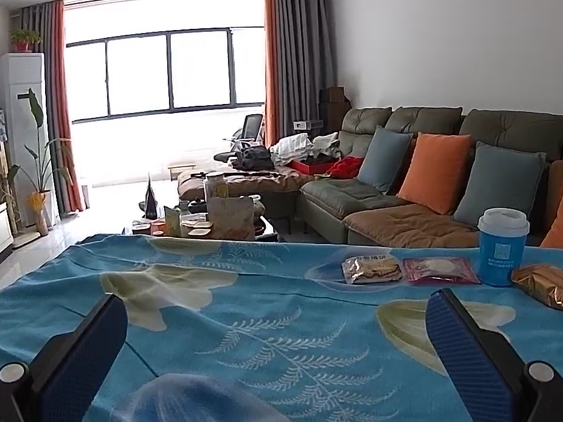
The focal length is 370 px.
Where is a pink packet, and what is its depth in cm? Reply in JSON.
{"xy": [441, 271], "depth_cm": 36.5}
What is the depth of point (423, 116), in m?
2.126
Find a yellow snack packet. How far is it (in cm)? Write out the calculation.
Location: (372, 269)
Endpoints: (343, 271), (400, 267)
Apparent size = sqrt((400 - 343)**2 + (271 - 267)**2) = 57 px
Actual size ~ 6.2 cm
Depth = focal length * actual size / apparent size = 370 * 6.2 / 57 = 40.2 cm
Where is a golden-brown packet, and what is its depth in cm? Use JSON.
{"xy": [559, 289], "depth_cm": 26.7}
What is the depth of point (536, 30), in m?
1.357
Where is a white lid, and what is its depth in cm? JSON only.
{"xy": [503, 222], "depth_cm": 32.4}
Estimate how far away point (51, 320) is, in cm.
29.5
